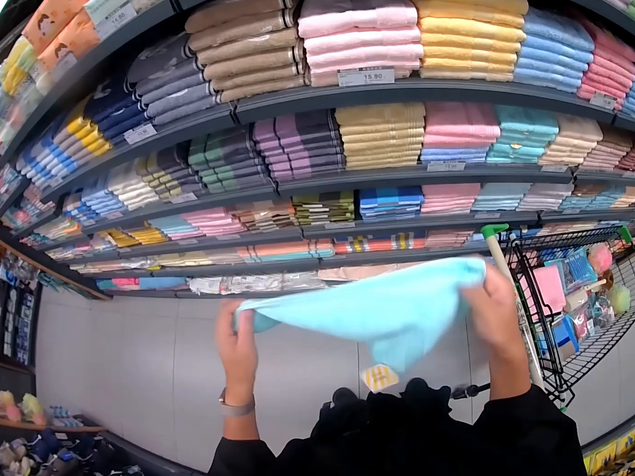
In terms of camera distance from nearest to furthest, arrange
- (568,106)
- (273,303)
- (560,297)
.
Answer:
(273,303) < (568,106) < (560,297)

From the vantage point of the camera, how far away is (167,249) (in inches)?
48.85

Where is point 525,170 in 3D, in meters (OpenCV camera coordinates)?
(0.615, -0.214, 0.657)

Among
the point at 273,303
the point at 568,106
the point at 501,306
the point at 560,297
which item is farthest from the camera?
the point at 560,297

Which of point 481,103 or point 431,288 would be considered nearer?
point 431,288

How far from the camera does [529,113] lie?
0.50 metres

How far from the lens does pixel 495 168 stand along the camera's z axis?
675 millimetres

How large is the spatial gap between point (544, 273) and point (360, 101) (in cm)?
93.2

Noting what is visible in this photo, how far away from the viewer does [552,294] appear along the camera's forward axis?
0.78 m

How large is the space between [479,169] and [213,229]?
0.93 meters

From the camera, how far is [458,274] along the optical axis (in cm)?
24.0

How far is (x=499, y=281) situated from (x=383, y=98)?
0.43 metres

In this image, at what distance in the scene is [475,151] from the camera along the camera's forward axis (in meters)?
0.63

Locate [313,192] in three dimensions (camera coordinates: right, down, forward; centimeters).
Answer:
(-1.3, -13.4, 81.8)

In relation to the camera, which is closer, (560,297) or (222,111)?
(222,111)

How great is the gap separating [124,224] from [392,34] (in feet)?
3.78

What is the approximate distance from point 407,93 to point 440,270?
16.50 inches

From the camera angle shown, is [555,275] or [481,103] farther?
[555,275]

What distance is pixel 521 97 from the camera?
50.2 centimetres

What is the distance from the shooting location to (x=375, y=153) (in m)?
0.66

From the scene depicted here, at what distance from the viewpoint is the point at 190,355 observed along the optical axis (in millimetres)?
1735

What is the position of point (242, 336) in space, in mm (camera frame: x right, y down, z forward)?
(-103, 130, 354)

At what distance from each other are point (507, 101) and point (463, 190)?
1.085 feet
